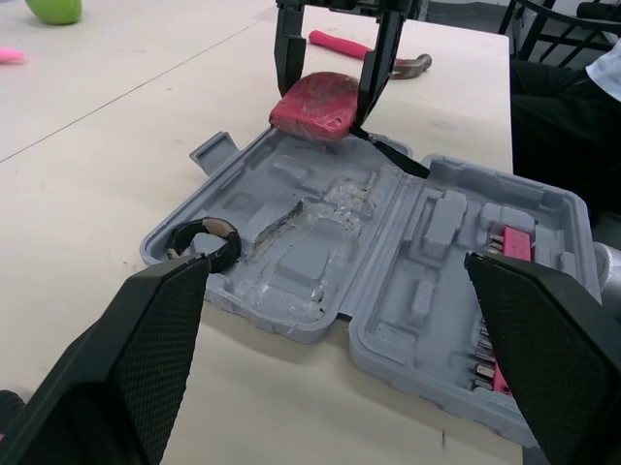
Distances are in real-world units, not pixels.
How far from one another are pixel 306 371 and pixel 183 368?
0.12 metres

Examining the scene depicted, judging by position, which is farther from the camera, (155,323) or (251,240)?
(251,240)

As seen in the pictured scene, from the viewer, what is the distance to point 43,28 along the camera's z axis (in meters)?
0.54

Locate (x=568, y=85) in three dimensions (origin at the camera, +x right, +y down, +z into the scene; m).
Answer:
(0.629, -0.360, 0.910)

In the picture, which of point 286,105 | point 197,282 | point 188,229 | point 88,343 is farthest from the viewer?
point 286,105

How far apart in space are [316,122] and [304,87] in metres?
0.04

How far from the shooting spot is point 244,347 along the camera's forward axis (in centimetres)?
20.0

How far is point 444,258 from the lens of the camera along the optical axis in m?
0.24

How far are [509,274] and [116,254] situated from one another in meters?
0.23

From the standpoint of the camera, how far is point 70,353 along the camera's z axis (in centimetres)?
6.0

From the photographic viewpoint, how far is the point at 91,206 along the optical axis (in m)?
0.28

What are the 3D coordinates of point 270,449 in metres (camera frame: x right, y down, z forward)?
(-0.017, 0.094, 0.165)

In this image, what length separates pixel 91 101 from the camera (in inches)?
15.45

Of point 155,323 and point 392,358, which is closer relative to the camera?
point 155,323

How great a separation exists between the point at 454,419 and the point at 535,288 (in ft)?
0.43

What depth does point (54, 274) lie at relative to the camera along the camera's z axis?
0.23m

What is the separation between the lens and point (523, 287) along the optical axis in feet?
0.25

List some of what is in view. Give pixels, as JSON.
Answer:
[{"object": "pink-handled hammer", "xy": [363, 51]}]
